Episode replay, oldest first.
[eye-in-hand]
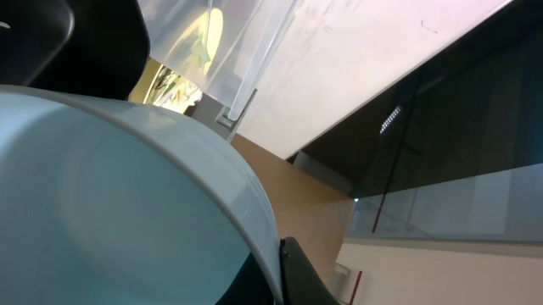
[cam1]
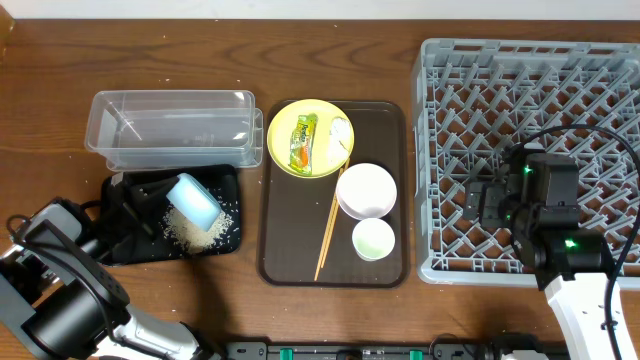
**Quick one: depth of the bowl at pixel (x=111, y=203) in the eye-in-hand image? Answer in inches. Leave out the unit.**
5.2

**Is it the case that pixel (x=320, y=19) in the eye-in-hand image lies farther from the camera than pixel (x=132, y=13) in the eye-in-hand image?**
yep

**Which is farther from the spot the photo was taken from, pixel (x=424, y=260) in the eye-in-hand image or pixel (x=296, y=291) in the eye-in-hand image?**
pixel (x=424, y=260) in the eye-in-hand image

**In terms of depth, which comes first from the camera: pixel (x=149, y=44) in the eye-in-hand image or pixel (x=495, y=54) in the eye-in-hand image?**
pixel (x=149, y=44) in the eye-in-hand image

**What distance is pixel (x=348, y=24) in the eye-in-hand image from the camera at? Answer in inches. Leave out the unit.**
21.6

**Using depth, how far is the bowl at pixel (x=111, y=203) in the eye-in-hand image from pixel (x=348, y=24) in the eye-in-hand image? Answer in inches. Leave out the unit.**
21.8

